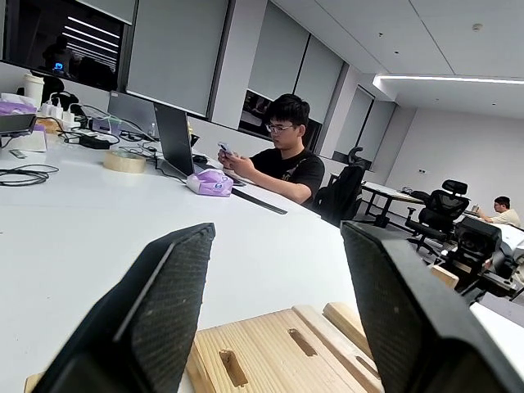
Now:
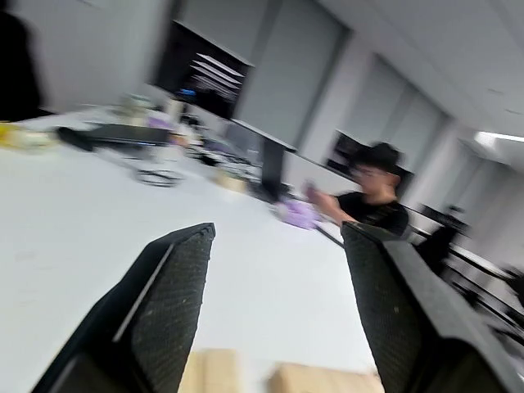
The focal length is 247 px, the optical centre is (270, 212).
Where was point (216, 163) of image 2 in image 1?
[108, 144]
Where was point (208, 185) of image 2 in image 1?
[97, 172]
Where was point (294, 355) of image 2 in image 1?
[216, 322]
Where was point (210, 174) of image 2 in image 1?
[98, 159]
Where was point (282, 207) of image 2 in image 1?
[194, 179]
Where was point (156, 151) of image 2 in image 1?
[15, 142]
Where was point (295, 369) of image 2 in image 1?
[212, 336]
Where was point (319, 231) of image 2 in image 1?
[240, 196]
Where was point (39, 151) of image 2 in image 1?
out of view
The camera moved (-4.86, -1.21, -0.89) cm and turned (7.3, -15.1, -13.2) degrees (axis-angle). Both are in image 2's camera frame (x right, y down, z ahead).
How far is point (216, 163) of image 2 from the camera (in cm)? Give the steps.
Match in image 1: (108, 144)
Lens distortion: small
Without the rotation = (108, 144) rotated by (-7.3, 15.1, 13.2) degrees = (205, 159)
Shift in x = 205 - 216 = -11 px
Pixels from centre = 205 - 270 = -65 px
Depth = (focal length · move right - pixels from centre · move ahead) / shift = (247 · (-4.86) - (-65) · (-0.89)) / (-11) = (-1200.42 - 57.85) / (-11) = -1258.27 / (-11) = 114.4 cm
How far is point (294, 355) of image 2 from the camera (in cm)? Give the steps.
Match in image 1: (216, 322)
Lens distortion: small
Without the rotation = (216, 322) rotated by (-7.3, 15.1, 13.2) degrees = (252, 349)
Shift in x = 252 - 294 = -42 px
Pixels from centre = 252 - 270 = -18 px
Depth = (focal length · move right - pixels from centre · move ahead) / shift = (247 · (-4.86) - (-18) · (-0.89)) / (-42) = (-1200.42 - 16.02) / (-42) = -1216.44 / (-42) = 29.0 cm
